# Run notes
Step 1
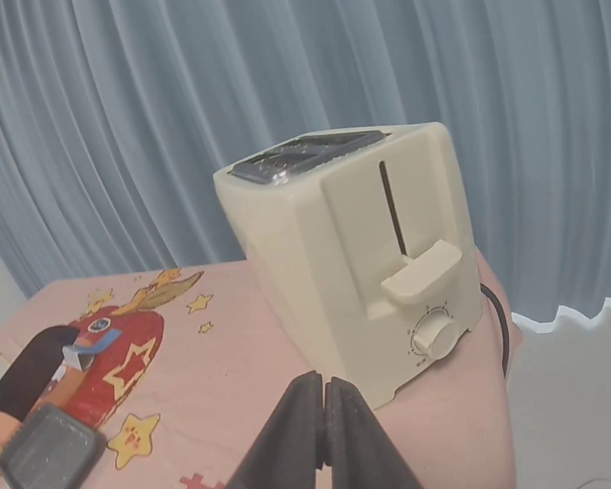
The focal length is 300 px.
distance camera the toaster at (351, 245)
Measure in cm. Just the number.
14.5
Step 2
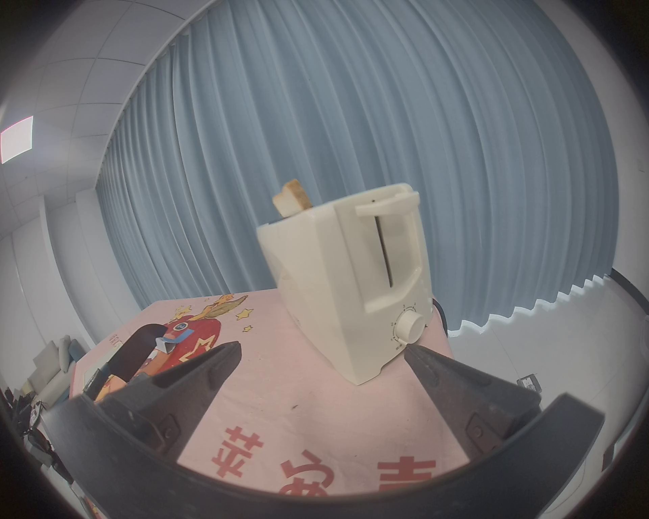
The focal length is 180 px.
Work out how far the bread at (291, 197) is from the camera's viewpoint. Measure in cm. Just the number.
16.0
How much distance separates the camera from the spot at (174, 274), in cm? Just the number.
138.2
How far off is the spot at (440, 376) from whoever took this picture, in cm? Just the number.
6.3
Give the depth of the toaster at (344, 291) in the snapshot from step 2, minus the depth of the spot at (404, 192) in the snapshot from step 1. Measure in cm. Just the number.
-3.5
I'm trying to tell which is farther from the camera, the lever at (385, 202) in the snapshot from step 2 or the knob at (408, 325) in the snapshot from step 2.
knob
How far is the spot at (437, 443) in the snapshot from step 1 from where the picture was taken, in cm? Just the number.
15.4
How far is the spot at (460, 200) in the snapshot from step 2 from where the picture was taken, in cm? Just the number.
62.6
